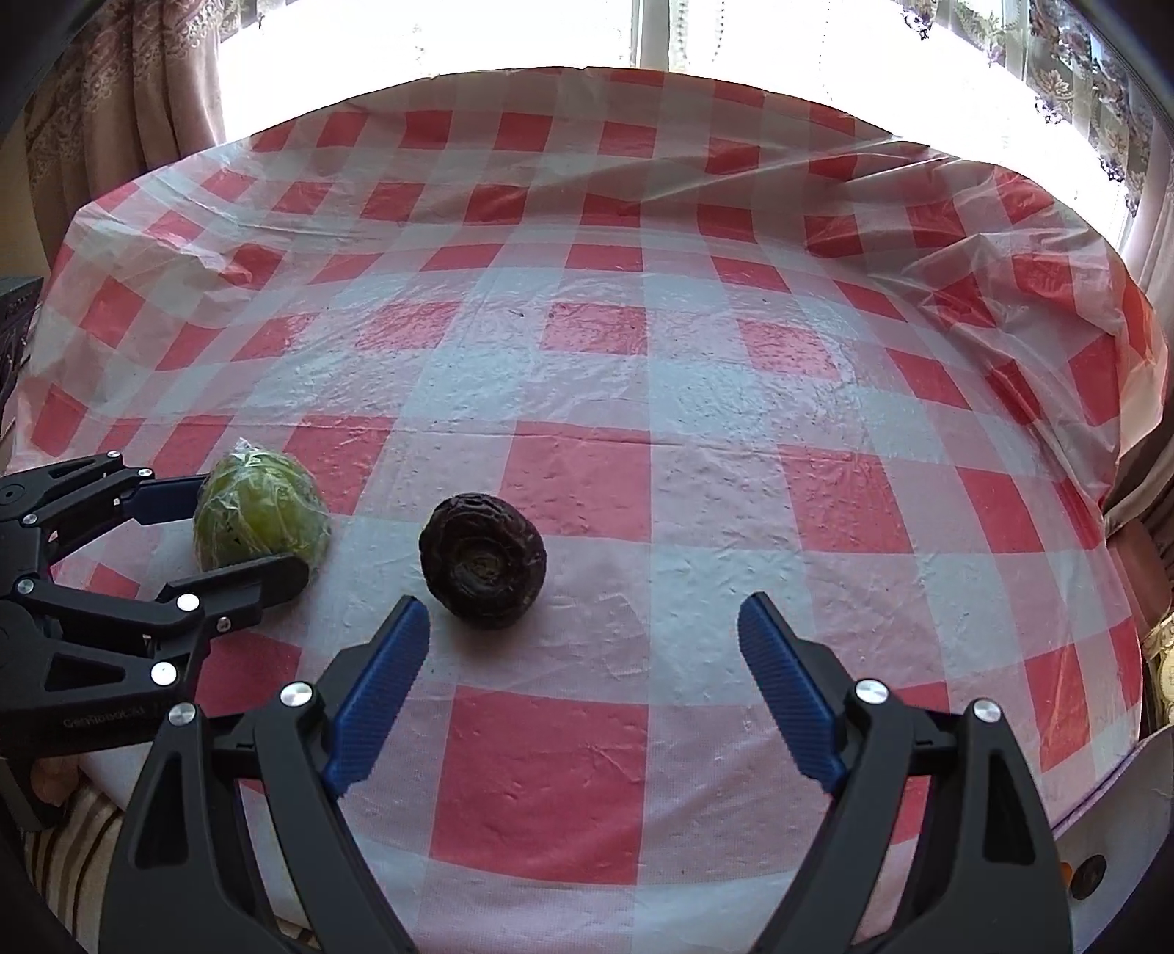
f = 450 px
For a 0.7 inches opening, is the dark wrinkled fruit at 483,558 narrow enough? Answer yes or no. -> no
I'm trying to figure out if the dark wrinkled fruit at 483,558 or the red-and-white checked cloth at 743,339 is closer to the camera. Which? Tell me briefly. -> The dark wrinkled fruit is nearer the lens.
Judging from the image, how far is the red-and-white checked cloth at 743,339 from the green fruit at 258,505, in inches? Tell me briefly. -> Around 9.9 inches.
